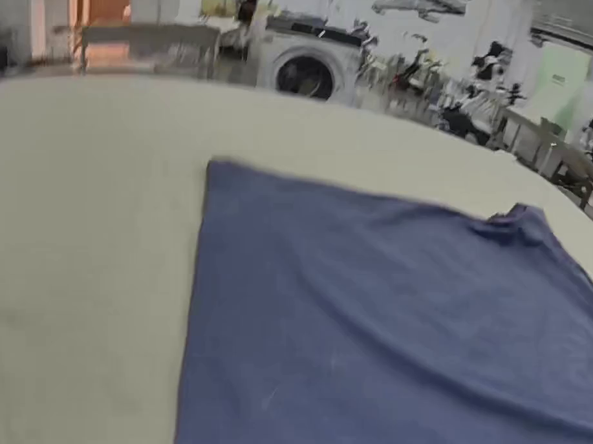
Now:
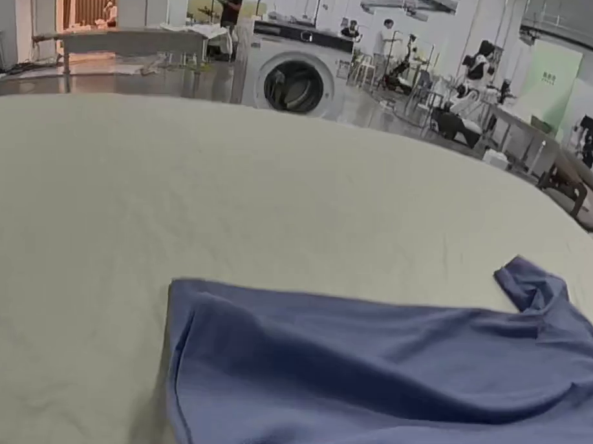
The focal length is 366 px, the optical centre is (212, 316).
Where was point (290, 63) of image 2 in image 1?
[301, 58]
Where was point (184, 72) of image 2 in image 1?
[198, 70]
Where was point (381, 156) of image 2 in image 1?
[389, 134]
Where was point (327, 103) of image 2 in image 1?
[337, 97]
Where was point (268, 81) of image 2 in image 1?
[280, 75]
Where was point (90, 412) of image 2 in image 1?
[125, 298]
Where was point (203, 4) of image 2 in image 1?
[216, 3]
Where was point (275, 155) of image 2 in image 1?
[290, 126]
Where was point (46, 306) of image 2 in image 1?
[82, 222]
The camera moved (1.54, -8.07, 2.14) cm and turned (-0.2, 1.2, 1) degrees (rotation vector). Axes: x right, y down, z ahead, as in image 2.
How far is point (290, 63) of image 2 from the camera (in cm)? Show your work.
Match in image 1: (301, 58)
Lens distortion: too large to triangulate
Estimated depth ≈ 173.3 cm
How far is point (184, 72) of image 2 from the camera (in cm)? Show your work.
Match in image 1: (198, 70)
Lens distortion: too large to triangulate
Estimated depth ≈ 471.7 cm
